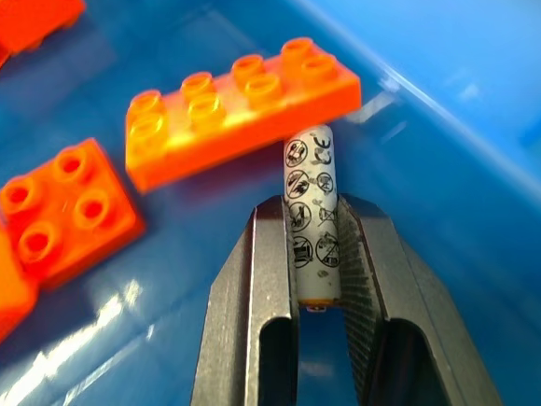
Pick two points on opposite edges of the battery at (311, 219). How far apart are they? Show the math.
Physical size ≈ 4.5 cm
Opposite edges: (306, 130), (318, 310)
Size in the image = √((318 - 306)² + (310 - 130)²) = 180 px
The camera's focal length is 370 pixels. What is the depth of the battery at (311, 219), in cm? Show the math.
Depth = focal length × physical size / size in the image = 370 × 4.5 / 180 = 9.2 cm
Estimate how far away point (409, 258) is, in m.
0.068
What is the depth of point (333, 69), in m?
0.099
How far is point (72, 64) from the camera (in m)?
0.139
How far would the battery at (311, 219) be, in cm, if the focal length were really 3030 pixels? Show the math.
Depth = focal length × physical size / size in the image = 3030 × 4.5 / 180 = 75.8 cm
